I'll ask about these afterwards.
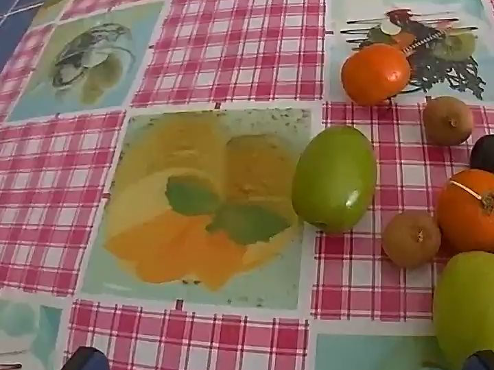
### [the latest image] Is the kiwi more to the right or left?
Right.

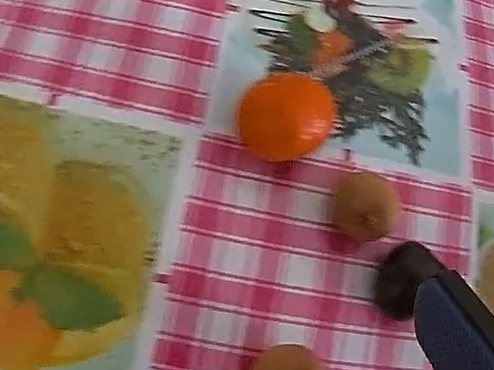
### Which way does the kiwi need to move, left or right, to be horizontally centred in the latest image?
Left.

